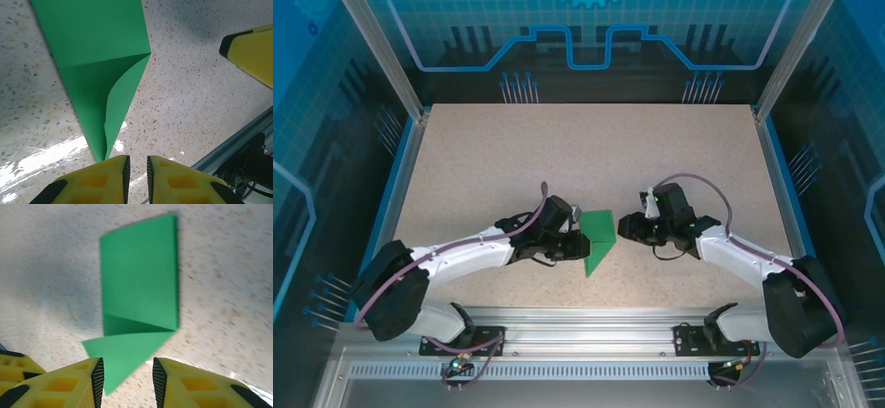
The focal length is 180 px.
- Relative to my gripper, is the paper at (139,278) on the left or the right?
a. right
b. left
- a
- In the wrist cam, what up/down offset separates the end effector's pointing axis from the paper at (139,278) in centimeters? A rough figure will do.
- Up: 1 cm.
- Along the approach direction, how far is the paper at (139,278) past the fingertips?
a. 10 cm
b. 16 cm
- a
